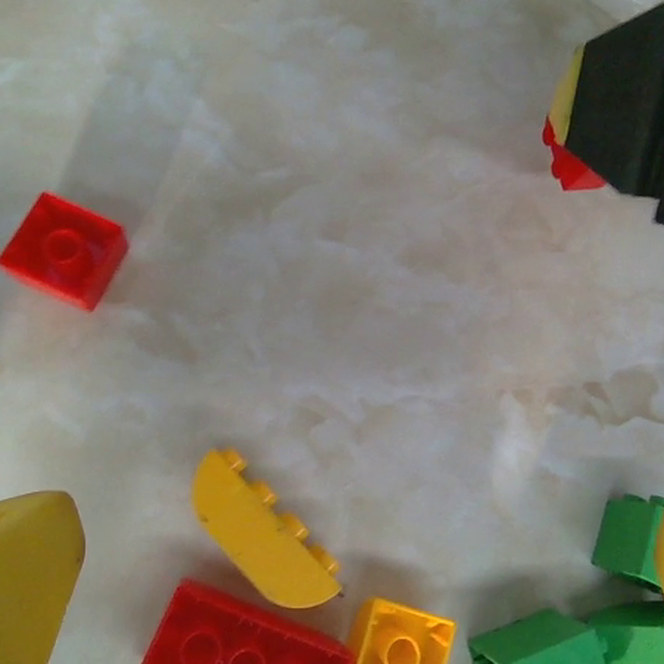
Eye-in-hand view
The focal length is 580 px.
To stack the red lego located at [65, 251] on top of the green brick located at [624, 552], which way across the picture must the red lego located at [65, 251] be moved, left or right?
right
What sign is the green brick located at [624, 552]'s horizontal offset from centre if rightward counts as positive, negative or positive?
positive
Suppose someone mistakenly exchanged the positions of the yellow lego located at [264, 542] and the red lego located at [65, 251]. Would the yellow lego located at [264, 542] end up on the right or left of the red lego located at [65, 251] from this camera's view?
left
